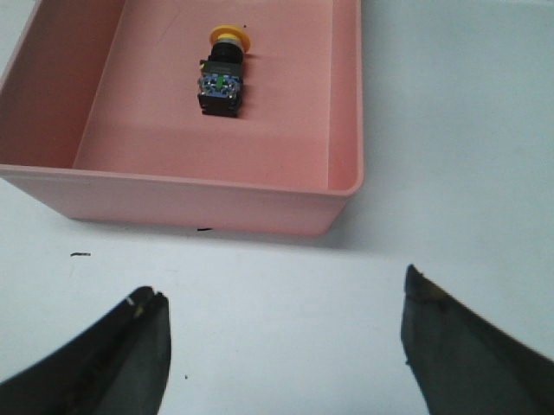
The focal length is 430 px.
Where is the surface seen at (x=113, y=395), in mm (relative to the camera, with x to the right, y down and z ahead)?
(-31, 38, 83)

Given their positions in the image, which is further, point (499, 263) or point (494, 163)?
point (494, 163)

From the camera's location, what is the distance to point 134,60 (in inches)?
16.58

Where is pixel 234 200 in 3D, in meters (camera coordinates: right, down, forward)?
(-0.026, 0.002, 0.278)

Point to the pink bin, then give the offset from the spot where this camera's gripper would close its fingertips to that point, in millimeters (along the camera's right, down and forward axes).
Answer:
(337, 112), offset (50, -104, 245)

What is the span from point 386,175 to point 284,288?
13.7 centimetres

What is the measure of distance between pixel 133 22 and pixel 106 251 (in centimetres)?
24.4

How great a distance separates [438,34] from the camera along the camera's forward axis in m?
0.449

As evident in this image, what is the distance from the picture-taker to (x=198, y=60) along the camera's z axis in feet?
1.396

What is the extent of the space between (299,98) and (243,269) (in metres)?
0.176

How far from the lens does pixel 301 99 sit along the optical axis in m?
0.411

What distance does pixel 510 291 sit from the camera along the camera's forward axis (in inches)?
13.38

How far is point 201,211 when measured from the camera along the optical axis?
1.011 ft

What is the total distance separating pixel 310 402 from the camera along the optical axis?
0.303 m

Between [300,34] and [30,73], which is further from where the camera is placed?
[300,34]

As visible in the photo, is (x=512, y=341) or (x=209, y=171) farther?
(x=209, y=171)

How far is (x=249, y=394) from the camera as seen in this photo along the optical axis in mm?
305

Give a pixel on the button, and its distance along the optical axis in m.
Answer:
(223, 71), 0.379 m

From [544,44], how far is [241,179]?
1.149 feet
